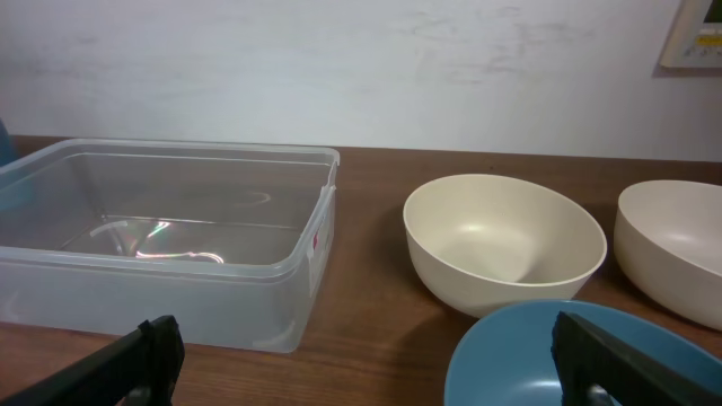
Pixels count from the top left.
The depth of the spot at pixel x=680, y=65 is 50 centimetres.
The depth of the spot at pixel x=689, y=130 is 55 centimetres.
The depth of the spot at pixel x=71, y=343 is 29 centimetres.
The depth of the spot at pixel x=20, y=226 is 36 centimetres.
